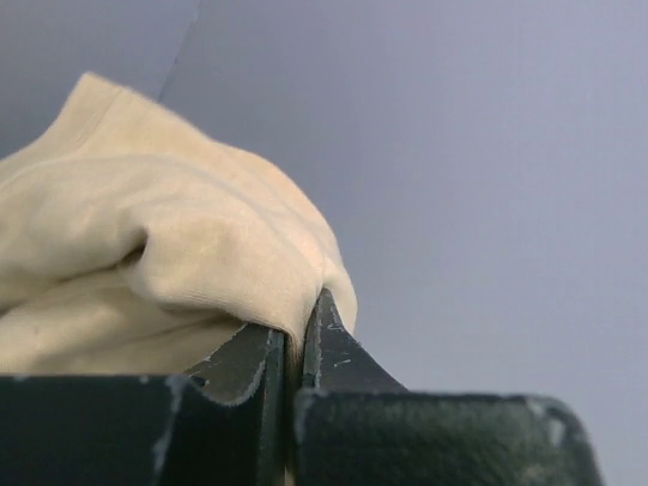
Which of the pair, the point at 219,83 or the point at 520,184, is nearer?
the point at 520,184

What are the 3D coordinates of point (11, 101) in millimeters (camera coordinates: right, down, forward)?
(-207, -94, 306)

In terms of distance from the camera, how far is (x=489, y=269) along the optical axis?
1.488 feet

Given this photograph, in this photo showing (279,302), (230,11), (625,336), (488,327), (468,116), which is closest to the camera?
(279,302)

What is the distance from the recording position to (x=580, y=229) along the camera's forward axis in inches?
15.34

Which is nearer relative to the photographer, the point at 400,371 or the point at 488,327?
the point at 488,327

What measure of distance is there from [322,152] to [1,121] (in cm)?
25.8

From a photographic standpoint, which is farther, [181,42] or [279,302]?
[181,42]

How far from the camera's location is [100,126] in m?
0.15

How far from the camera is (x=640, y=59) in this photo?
301 millimetres

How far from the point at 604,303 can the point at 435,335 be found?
7.15 inches

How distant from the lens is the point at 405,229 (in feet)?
1.53

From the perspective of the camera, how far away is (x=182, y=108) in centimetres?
49.5

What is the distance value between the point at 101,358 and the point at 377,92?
0.32 m

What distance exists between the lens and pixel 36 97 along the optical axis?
12.77 inches

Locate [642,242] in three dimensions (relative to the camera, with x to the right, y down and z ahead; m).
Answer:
(0.256, 0.000, 0.373)

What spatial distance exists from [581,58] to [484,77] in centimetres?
6.4

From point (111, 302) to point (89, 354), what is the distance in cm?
1.8

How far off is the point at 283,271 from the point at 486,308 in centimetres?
40.4

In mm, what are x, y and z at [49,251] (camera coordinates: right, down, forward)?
(-79, 3, 134)

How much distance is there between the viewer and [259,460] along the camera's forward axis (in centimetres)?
6.1

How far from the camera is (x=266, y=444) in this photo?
6.5 cm

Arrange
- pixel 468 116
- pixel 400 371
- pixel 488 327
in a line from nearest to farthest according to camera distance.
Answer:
pixel 468 116 < pixel 488 327 < pixel 400 371
